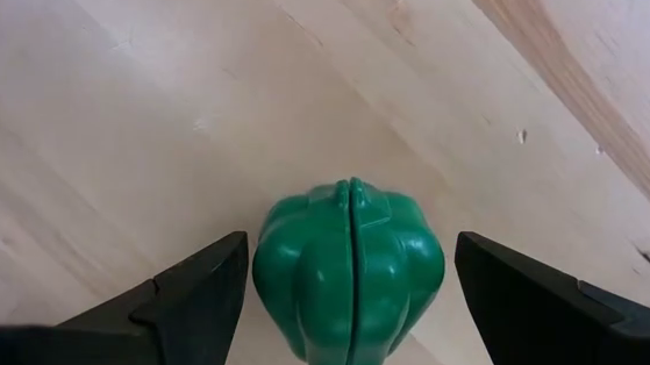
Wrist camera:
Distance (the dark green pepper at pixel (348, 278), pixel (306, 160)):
5 cm.
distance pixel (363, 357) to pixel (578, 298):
5 cm.
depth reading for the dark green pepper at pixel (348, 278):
9 cm.
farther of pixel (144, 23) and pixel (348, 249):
Pixel (144, 23).
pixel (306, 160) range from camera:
13 cm.
